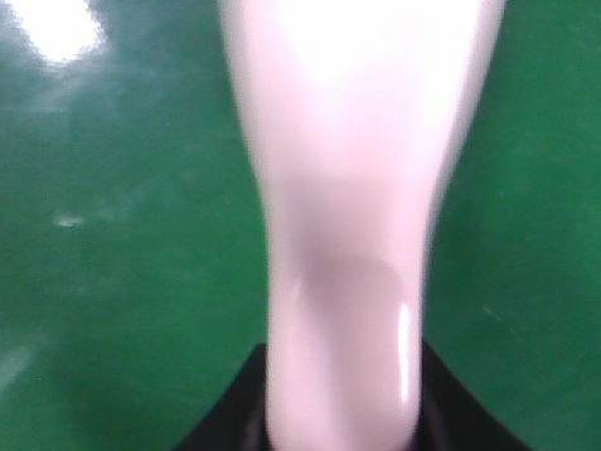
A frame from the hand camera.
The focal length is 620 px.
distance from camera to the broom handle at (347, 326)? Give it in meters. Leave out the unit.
0.097
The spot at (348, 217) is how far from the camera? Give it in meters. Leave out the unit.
0.099
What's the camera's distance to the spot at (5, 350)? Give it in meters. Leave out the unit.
0.159
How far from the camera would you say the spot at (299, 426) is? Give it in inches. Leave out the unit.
3.7
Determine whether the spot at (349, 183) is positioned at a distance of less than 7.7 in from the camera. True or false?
True
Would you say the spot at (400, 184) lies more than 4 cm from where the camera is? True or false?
True
